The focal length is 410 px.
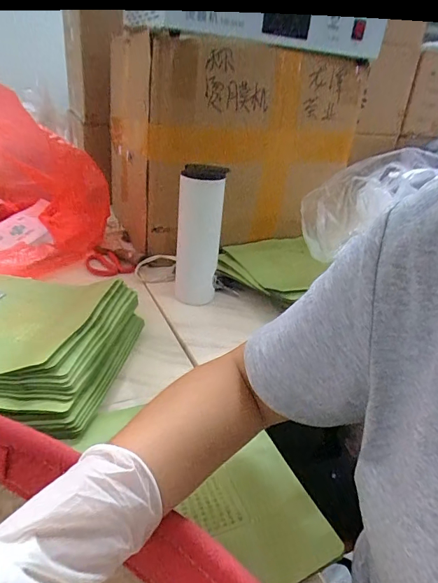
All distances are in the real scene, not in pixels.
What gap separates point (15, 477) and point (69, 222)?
2.055 feet

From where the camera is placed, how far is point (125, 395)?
19.06 inches

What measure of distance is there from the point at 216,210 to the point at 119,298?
19.7 centimetres

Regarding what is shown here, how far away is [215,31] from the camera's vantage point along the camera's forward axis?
638mm

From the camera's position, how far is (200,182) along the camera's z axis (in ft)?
1.899

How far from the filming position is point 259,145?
761 millimetres

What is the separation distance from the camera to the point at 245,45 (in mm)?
662

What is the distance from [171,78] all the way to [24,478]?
61.6 centimetres

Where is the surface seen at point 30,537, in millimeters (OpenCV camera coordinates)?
(-94, 122, 202)

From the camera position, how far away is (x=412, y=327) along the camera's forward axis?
23.4 cm

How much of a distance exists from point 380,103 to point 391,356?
1361 mm

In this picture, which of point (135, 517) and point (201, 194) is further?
point (201, 194)

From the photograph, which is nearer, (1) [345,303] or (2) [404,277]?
(2) [404,277]

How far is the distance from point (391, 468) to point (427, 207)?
0.518 feet

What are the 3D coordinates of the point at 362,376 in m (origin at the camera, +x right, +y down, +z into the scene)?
(0.093, 0.055, 0.262)

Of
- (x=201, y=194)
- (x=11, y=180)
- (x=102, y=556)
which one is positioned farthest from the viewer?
(x=11, y=180)

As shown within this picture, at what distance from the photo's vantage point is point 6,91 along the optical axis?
59.3 centimetres

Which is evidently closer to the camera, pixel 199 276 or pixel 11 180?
pixel 199 276

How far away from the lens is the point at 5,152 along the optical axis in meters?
0.795

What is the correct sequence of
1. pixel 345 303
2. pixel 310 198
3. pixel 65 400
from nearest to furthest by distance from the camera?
pixel 345 303, pixel 65 400, pixel 310 198

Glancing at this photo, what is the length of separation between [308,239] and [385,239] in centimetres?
46.6

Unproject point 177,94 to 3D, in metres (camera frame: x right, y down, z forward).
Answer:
(-0.074, -0.348, 0.720)

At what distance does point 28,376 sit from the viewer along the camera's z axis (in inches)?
16.34
